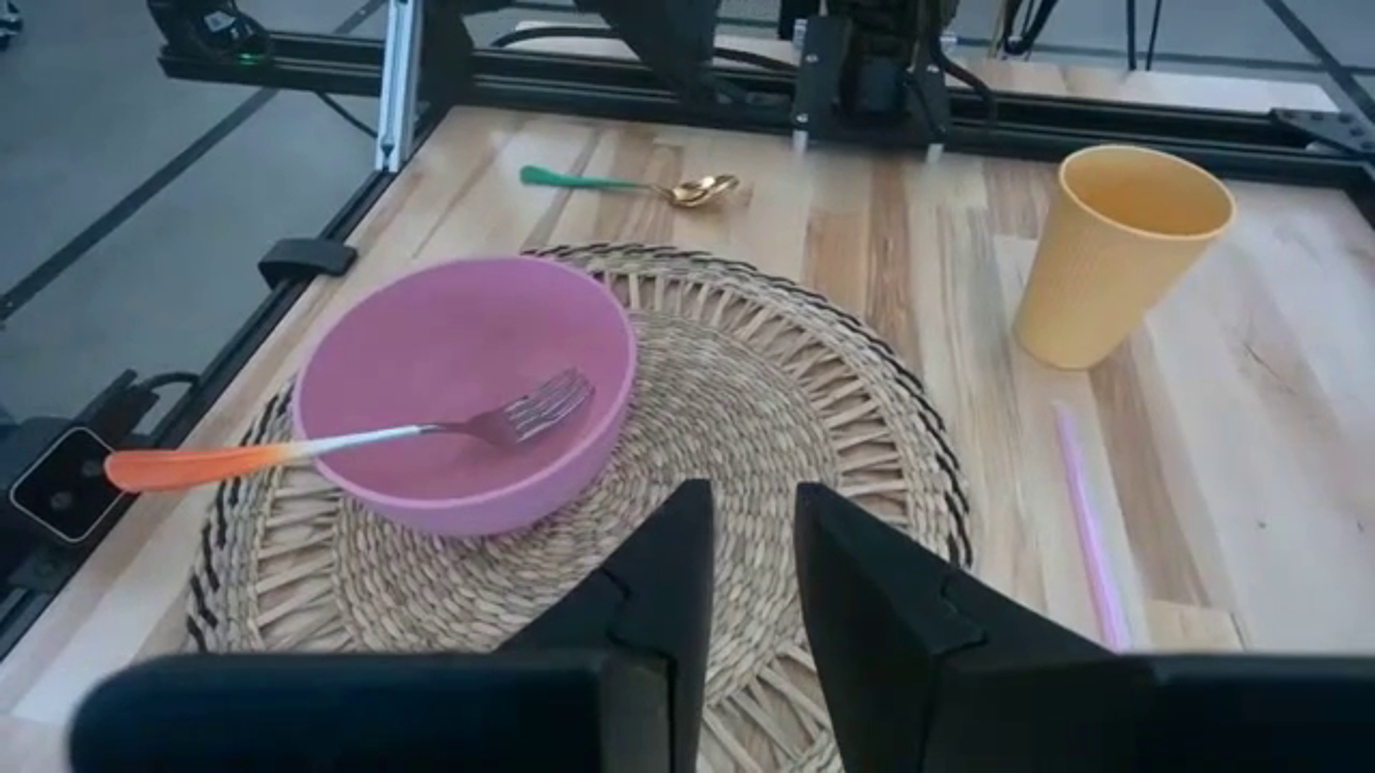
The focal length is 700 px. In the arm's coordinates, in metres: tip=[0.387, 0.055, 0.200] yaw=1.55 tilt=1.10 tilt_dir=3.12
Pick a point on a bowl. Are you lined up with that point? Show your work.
Bowl: pixel (462, 387)
Going straight down, the gripper lands: below the picture
Error right in the picture: about -0.126 m
Error up in the picture: about 0.187 m
Picture right, in the arm's axes = (cos(yaw), sin(yaw)) = (cos(1.55), sin(1.55)) = (0.021, 1.000)
Picture up, in the arm's axes = (-sin(yaw), cos(yaw)) = (-1.000, 0.021)
Move = error right * picture right + error up * picture up = -0.126 * (0.021, 1.000) + 0.187 * (-1.000, 0.021) = (-0.190, -0.122) m
Goal = tip + move = (0.387, 0.055) + (-0.190, -0.122) = (0.197, -0.067) m
Distance to move = sqrt((-0.190)^2 + (-0.122)^2) = 0.226 m
Lined up (within 0.02 m)? 0.226 >= 0.02, so no
